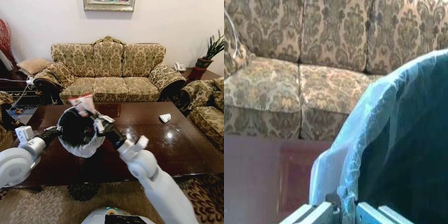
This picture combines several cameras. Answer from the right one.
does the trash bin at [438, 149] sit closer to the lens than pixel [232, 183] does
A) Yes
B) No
A
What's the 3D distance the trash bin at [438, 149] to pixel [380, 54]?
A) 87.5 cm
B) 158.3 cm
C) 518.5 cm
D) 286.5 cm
B
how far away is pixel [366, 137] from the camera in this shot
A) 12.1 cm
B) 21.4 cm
B
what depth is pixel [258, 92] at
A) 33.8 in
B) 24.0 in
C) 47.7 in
C
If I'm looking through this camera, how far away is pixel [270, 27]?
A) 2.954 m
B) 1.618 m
B
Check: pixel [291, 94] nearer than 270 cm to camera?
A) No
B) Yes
B
